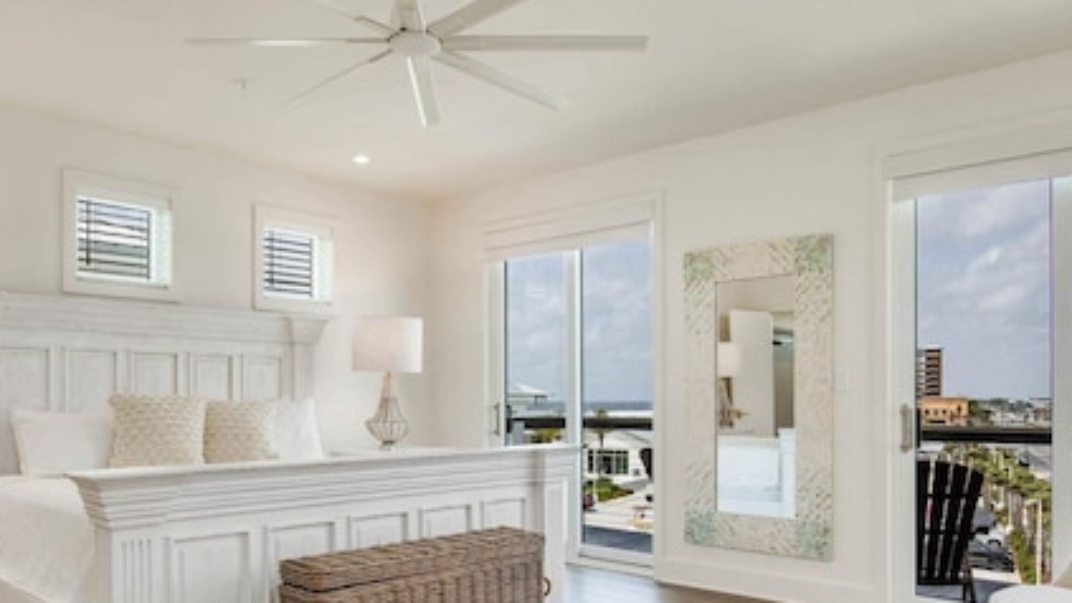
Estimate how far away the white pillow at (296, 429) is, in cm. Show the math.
Edge pixels: (296, 399), (296, 461)
Real span ≈ 34.8 cm
Span in the image = 461 - 399 = 62 px
Focal length ≈ 840 px
Depth = focal length * real span / span in the image = 840 * 34.8 / 62 = 471.5 cm
